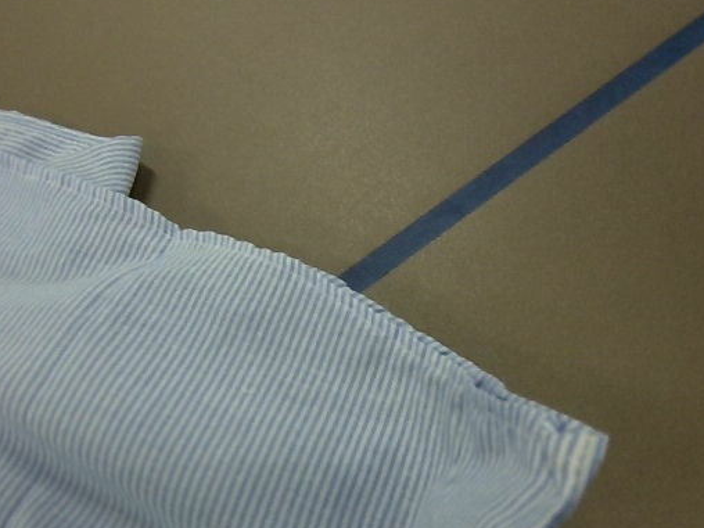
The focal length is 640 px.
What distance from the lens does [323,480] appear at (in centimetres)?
17.0

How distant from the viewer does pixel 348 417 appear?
0.180m

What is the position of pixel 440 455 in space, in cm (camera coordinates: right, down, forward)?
(2.4, 5.3, 17.5)

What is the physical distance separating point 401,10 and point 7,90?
0.597 feet

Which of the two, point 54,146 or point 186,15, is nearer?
point 54,146

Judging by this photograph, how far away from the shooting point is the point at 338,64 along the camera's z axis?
262mm

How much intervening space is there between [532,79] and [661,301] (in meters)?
0.098

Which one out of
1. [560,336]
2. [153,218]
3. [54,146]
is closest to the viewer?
[560,336]

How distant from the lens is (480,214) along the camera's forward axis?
0.211 m

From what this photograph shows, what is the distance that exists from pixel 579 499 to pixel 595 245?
76mm

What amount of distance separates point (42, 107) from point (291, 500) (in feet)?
0.703

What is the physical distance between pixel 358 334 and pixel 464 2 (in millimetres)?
156

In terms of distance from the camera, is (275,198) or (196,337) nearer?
(196,337)

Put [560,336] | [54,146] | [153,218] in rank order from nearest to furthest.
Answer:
[560,336] → [153,218] → [54,146]

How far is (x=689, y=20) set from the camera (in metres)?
0.236

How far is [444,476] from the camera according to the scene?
0.563 ft

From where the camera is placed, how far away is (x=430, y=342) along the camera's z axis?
0.187 m

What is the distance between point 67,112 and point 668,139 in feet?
0.788

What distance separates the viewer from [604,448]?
16.0cm

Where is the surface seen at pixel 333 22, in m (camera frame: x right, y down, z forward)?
(-0.008, -0.103, 0.275)

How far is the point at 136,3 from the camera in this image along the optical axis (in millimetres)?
311

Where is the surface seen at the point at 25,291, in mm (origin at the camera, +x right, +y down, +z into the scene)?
(-108, 9, 215)

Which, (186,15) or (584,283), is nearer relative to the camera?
(584,283)
